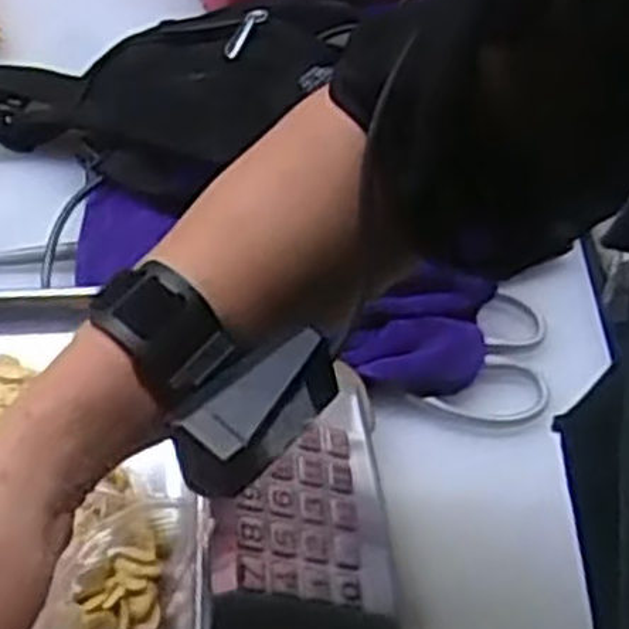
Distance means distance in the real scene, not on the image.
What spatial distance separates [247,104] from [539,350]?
0.255 m

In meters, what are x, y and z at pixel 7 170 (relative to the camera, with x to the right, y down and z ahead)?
(-0.240, -0.111, 0.759)

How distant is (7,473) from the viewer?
1.110 ft

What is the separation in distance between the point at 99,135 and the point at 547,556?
1.344 ft

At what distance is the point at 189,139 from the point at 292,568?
1.019 ft

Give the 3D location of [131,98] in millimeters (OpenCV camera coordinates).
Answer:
(-136, -159, 722)

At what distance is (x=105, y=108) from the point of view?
72.7cm

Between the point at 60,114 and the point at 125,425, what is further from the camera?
the point at 60,114

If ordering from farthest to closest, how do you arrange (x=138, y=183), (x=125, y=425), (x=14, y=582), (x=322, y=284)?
(x=138, y=183)
(x=322, y=284)
(x=125, y=425)
(x=14, y=582)

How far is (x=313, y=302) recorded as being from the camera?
16.28 inches

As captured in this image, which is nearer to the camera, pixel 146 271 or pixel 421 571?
pixel 146 271

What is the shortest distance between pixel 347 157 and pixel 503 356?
30.2cm

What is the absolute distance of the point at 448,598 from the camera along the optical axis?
60.7 cm

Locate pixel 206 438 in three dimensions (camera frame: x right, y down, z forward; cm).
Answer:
(-3.8, 4.2, 35.3)

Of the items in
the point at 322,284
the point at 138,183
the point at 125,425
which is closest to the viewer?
the point at 125,425

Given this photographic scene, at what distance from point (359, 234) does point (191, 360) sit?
0.088 meters

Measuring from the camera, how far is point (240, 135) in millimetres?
701

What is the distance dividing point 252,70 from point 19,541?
0.437 metres

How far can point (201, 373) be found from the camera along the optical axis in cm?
37.7

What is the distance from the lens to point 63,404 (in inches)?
13.90

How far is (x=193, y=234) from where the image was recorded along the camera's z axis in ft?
1.311

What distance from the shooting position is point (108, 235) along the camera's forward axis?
701 millimetres
